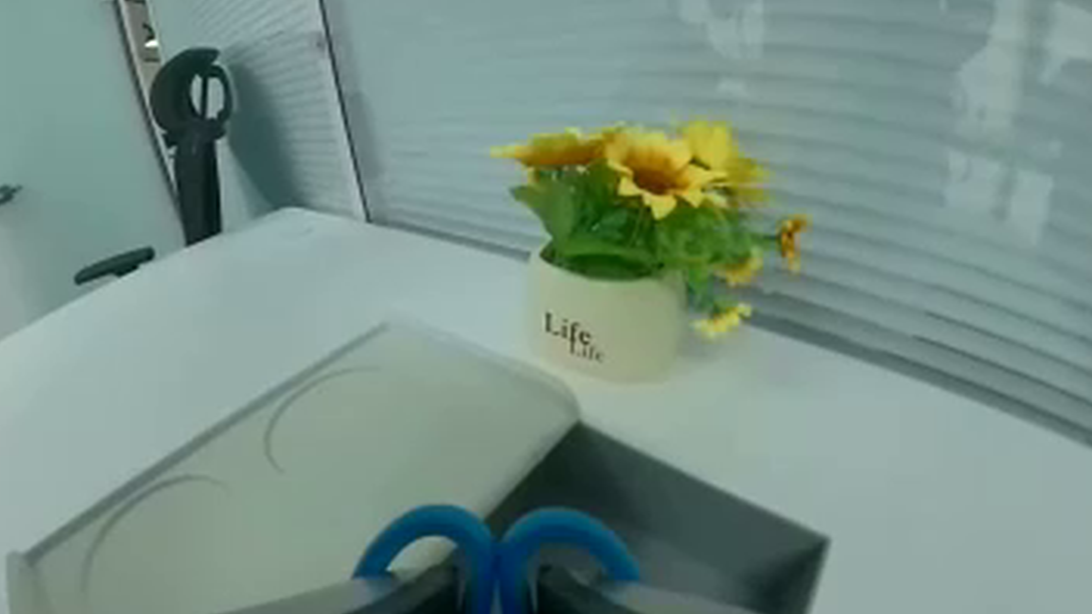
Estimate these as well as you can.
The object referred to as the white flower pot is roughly 108 mm long.
